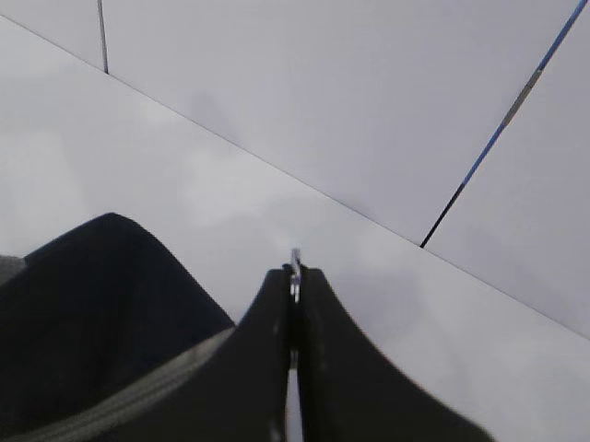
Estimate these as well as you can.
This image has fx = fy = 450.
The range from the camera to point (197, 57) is 45.3 cm.
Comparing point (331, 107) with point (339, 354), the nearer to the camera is point (339, 354).
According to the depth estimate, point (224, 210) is 42.1 cm from the camera.
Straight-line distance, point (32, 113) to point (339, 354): 48.0 cm.
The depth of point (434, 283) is 41.2 cm.
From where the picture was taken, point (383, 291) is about 39.4 cm away.
